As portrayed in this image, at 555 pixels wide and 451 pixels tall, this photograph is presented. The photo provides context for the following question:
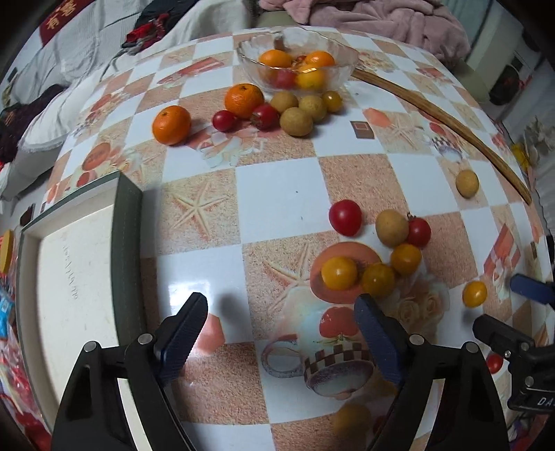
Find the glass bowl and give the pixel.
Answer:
(298,58)

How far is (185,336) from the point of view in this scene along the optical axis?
75mm

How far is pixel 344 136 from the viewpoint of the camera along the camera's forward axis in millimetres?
171

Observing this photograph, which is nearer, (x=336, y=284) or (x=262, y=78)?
(x=336, y=284)

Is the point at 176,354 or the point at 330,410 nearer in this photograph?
the point at 176,354

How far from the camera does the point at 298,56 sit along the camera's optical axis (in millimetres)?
209

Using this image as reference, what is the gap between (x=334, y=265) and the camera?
12.1cm

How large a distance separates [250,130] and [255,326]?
0.160 meters

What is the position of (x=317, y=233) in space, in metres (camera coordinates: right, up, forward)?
(0.026, 0.002, 0.143)

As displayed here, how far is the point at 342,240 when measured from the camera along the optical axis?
5.58 inches

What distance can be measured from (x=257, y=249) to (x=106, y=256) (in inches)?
5.15

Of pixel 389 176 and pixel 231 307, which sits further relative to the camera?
pixel 389 176

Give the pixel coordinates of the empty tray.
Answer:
(70, 278)

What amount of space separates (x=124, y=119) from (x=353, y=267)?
0.311 metres

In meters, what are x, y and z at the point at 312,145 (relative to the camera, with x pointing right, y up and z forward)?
(0.027, 0.077, 0.168)

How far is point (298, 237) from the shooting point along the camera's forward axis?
0.143 metres

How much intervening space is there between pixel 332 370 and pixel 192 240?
0.129m

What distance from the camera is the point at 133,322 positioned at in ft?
0.351

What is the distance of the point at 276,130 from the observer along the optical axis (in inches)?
6.83
